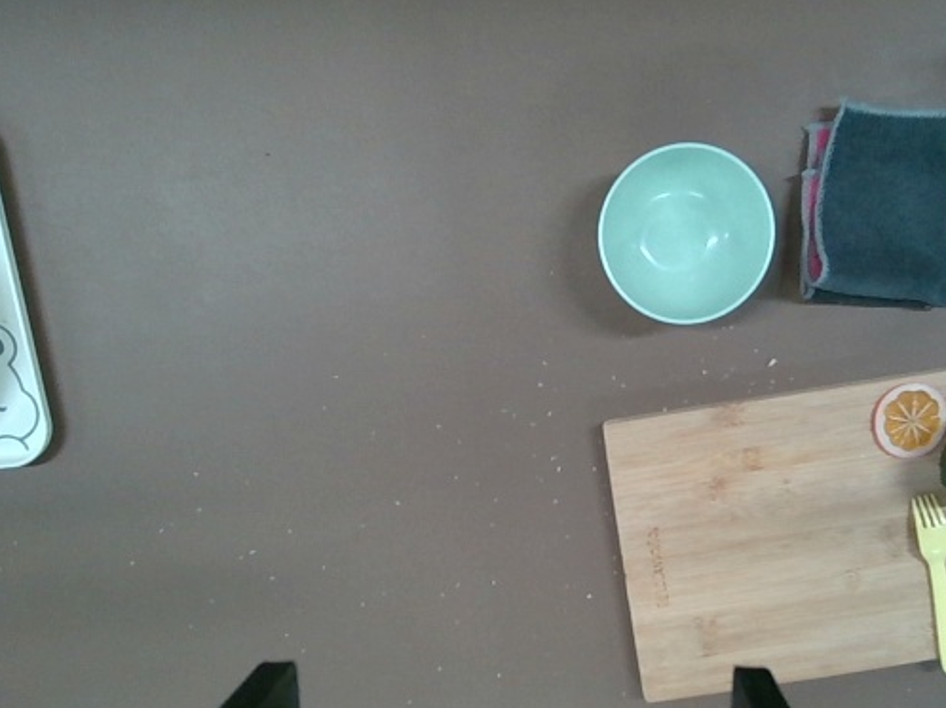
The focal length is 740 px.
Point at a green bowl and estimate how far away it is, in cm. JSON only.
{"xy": [686, 215], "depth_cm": 52.9}
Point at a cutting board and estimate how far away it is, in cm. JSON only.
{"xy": [766, 536], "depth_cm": 57.8}
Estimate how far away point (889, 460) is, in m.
0.567
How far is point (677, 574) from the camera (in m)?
0.584
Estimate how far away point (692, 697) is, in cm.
61.7
